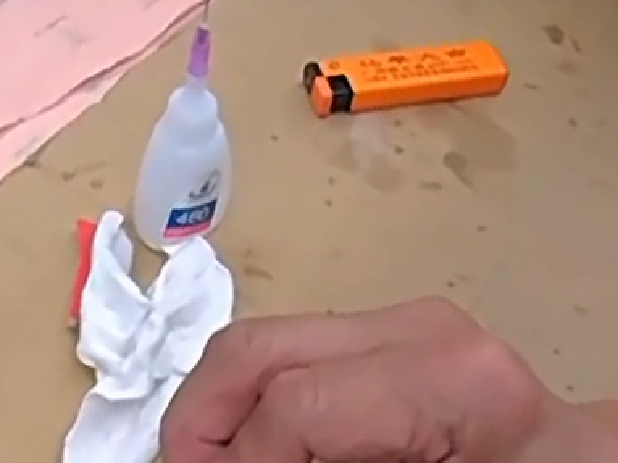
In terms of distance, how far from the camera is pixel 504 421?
248 mm

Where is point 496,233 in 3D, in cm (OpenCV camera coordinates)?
(6.8, 0.0, 40.5)

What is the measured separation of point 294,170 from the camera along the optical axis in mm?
411

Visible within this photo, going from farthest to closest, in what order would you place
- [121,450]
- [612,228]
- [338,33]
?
[338,33] > [612,228] > [121,450]

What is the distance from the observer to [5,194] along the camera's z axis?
15.03 inches

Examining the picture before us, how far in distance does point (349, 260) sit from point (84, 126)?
11.2cm

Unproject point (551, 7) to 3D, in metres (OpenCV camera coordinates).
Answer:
(0.109, -0.101, 0.495)

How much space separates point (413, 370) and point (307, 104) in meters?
0.205

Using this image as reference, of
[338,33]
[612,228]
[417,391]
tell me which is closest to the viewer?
[417,391]

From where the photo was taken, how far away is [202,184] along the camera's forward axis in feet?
1.169

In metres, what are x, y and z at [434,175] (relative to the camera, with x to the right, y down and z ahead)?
(0.048, -0.022, 0.421)

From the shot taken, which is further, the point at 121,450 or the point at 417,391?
the point at 121,450

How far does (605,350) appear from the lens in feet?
1.249

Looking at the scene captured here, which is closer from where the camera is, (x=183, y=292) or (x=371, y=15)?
(x=183, y=292)

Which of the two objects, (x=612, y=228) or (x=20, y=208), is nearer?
(x=20, y=208)

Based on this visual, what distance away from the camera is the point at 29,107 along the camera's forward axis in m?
0.413

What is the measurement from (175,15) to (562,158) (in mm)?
168

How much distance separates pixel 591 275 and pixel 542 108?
3.36 inches

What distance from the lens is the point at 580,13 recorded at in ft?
1.608

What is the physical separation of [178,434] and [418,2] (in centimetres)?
28.4

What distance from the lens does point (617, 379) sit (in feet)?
1.240

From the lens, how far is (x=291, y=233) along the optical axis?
0.394m

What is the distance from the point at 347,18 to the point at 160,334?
0.202 m
